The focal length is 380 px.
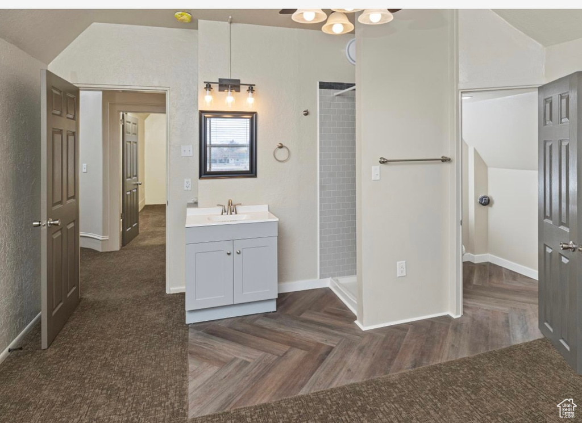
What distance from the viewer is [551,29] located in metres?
2.81

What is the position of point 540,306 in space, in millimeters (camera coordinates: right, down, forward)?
(1912, 733, 2941)

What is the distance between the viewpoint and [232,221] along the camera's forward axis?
3.22 m

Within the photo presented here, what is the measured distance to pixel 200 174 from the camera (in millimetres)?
3562

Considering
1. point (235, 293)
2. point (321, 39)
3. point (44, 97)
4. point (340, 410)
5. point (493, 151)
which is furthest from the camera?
point (493, 151)

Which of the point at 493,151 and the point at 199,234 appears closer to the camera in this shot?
the point at 199,234

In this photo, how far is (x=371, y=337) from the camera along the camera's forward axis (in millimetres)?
2926

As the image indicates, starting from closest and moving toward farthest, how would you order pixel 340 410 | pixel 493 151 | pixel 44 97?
pixel 340 410, pixel 44 97, pixel 493 151

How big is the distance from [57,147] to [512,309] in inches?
158

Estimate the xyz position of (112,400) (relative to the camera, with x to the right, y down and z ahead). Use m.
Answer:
(-1.00, 1.05, 2.13)

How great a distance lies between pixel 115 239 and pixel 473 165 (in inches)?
199

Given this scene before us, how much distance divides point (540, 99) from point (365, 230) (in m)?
1.57

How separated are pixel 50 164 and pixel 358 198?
2.28 meters

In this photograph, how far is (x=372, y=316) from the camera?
3.09 metres

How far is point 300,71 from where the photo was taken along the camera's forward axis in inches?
148

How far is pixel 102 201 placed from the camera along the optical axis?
18.3 ft

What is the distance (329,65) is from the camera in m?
3.87

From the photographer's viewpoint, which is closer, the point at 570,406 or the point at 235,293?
the point at 570,406

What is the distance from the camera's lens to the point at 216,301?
319 centimetres

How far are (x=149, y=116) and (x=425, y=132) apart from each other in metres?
9.04

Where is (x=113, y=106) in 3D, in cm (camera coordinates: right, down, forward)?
(-253, -150, 546)

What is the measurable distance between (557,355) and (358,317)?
136 centimetres

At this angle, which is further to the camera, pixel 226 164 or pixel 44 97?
pixel 226 164
